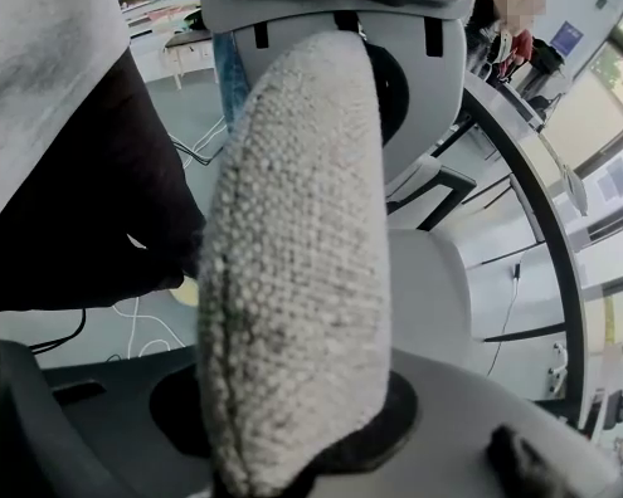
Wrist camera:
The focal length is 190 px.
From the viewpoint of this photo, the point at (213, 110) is 1092 mm away.
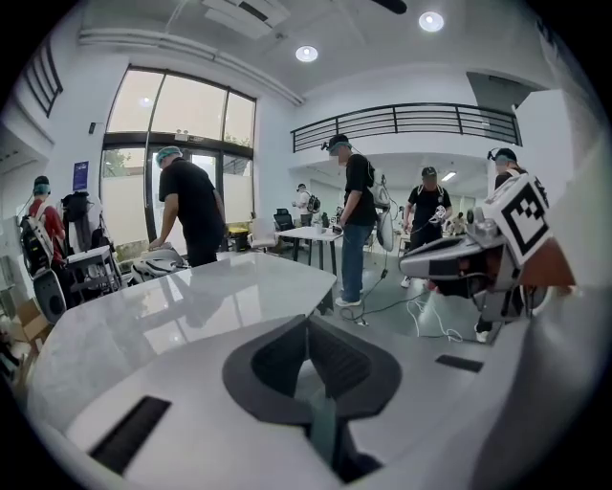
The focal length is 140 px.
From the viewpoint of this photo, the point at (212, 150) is 2715 mm away.
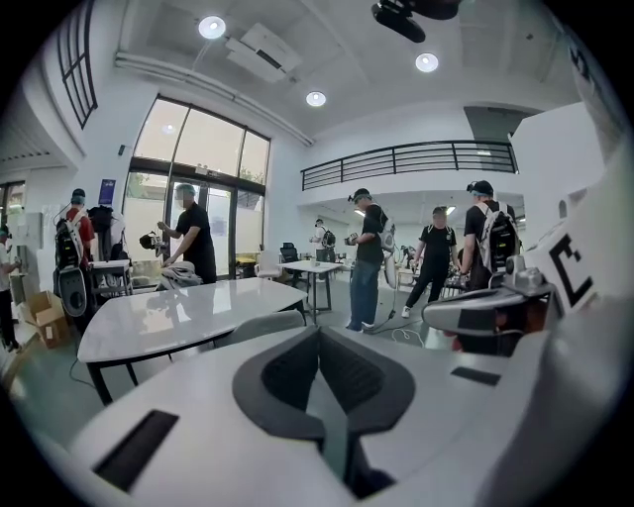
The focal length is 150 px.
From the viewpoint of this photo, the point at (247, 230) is 4100 mm away.
